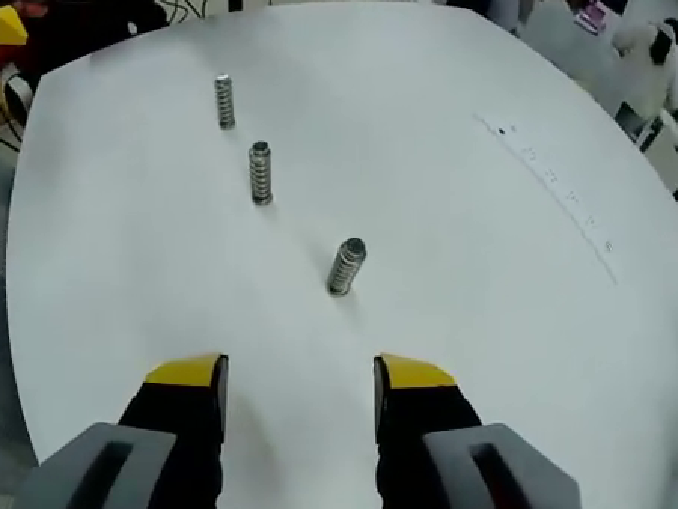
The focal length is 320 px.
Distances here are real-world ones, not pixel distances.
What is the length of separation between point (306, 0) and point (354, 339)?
11.393 ft

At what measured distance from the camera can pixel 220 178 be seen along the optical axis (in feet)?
0.84

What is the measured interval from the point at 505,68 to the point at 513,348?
1.886 feet

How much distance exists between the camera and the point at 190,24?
41.3 centimetres

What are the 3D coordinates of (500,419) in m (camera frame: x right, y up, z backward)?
(0.125, -0.125, -0.195)

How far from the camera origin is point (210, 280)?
210mm

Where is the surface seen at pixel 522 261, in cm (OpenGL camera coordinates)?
(17.5, -1.1, -26.9)

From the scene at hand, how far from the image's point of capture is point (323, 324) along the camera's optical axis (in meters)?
0.21

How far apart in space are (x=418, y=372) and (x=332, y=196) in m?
0.19

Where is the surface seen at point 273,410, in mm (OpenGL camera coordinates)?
(-37, -97, -178)

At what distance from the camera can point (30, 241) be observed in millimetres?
186

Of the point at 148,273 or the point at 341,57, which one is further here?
the point at 341,57

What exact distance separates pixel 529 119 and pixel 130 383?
1.936 feet

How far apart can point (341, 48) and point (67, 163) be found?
40.9 cm

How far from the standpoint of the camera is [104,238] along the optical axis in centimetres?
20.7

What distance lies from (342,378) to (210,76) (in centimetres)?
37.1

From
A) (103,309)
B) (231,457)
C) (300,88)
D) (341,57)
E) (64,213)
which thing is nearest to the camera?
(231,457)

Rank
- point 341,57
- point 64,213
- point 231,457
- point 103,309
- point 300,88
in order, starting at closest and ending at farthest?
point 231,457
point 103,309
point 64,213
point 300,88
point 341,57

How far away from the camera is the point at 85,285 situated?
0.18 metres

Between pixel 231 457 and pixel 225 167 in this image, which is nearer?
pixel 231 457

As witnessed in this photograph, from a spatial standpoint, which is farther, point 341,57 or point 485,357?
point 341,57

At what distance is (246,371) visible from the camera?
18.7 centimetres

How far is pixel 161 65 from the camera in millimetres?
335
